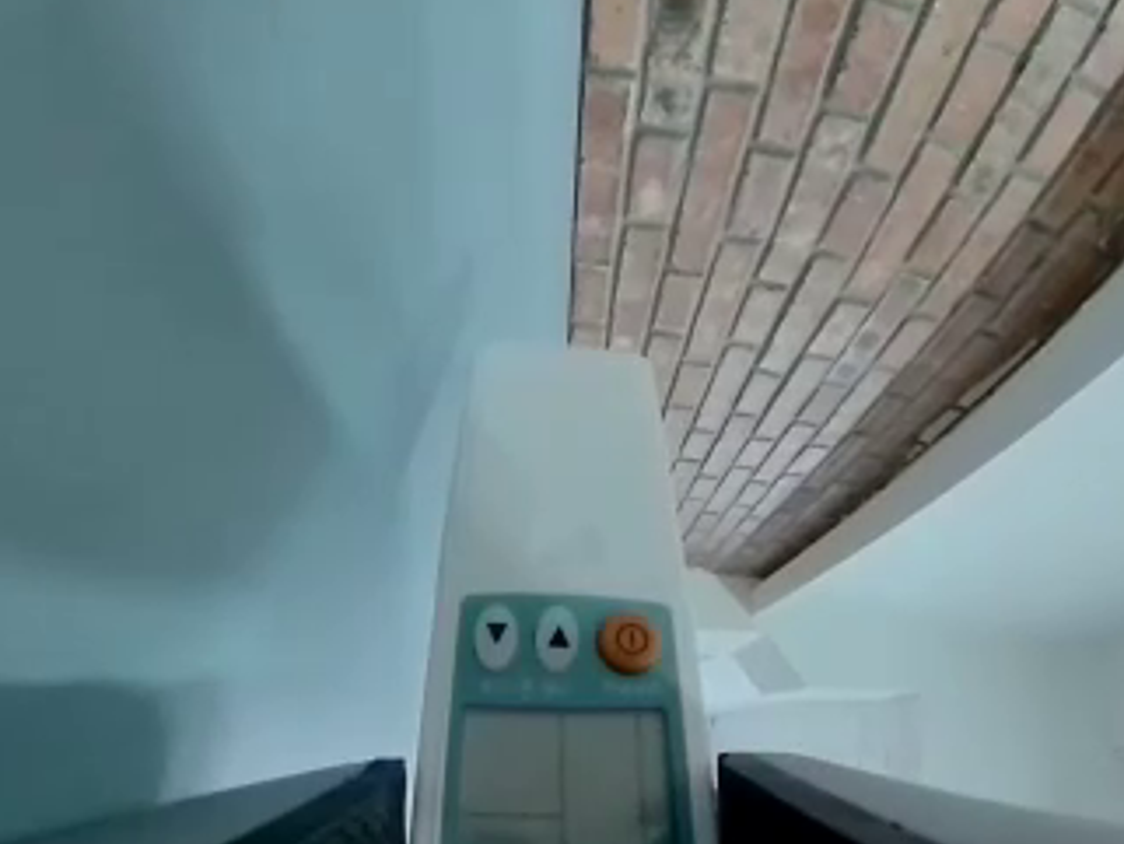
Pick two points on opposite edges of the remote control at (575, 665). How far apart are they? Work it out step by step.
Actual span: about 5.0 cm
Edge pixels: (428, 682), (696, 653)
Apparent span = sqrt((696 - 428)^2 + (682 - 653)^2) = 270 px
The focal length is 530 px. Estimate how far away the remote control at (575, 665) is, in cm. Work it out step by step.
Distance from the camera = focal length * actual span / apparent span = 530 * 5.0 / 270 = 9.8 cm
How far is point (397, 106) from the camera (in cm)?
10.4
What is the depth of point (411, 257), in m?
0.139
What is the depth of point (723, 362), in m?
0.758
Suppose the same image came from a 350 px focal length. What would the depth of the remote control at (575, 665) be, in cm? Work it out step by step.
Distance from the camera = focal length * actual span / apparent span = 350 * 5.0 / 270 = 6.5 cm
